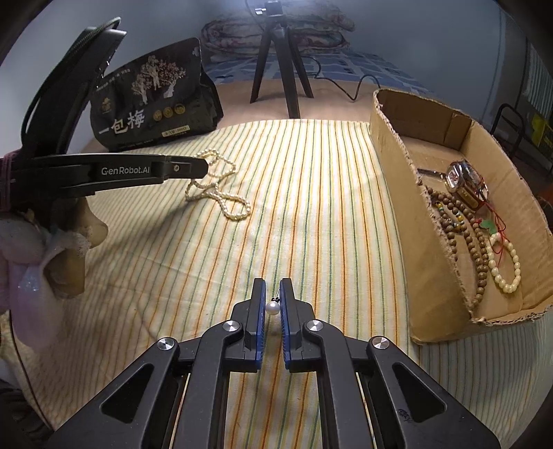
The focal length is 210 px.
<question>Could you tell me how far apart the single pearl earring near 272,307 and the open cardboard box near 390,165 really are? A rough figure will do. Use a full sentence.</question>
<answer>Measured point to point, the single pearl earring near 272,307 and the open cardboard box near 390,165 are 6 inches apart.</answer>
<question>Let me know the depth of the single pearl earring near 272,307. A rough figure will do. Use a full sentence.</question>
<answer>The single pearl earring near 272,307 is at a depth of 5 inches.</answer>
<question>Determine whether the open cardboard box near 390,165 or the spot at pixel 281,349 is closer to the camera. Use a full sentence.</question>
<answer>Depth-wise, of the open cardboard box near 390,165 and the spot at pixel 281,349, the nearer is the spot at pixel 281,349.</answer>
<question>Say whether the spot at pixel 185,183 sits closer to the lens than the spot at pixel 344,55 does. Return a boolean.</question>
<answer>true</answer>
